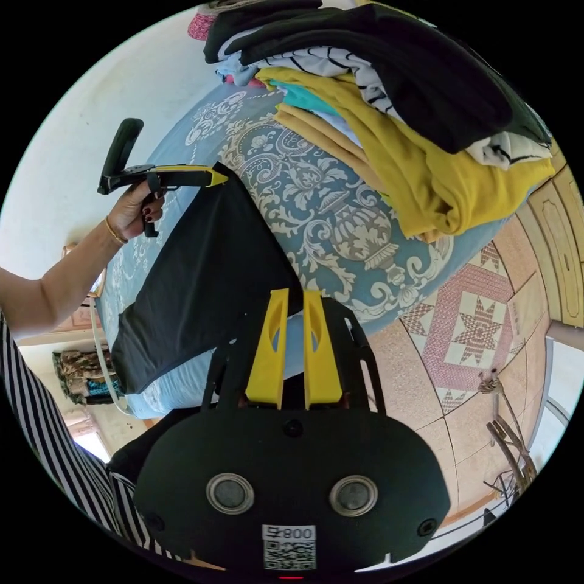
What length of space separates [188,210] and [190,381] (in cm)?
31.5

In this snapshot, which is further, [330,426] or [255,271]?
[255,271]

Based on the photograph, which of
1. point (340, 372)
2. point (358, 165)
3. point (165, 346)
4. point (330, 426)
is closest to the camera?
point (330, 426)

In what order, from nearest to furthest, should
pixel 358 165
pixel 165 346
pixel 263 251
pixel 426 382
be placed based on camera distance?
pixel 358 165 < pixel 263 251 < pixel 165 346 < pixel 426 382

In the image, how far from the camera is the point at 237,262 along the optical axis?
20.9 centimetres

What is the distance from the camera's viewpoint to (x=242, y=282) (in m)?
0.206

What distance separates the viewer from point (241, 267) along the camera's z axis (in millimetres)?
207

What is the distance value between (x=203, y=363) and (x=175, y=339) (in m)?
0.078

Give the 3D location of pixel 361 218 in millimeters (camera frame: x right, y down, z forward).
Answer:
(68, -78, 153)

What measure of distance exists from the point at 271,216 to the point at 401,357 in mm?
654

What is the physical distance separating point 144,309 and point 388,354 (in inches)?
31.06

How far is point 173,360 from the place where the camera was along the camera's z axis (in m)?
0.274

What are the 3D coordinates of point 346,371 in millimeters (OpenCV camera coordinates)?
(23, 32, 67)

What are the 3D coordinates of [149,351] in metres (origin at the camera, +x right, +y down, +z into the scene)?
(-0.348, 0.134, 0.313)

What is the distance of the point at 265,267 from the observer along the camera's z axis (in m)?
0.195

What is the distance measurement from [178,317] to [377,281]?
1.005ft

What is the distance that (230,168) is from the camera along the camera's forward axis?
22.0 centimetres

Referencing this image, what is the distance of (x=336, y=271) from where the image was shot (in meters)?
0.164

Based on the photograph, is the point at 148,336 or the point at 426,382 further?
the point at 426,382

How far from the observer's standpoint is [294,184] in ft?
0.590

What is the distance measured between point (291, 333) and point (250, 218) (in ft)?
0.495

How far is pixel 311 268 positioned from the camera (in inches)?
6.83

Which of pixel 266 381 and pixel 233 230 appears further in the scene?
pixel 233 230
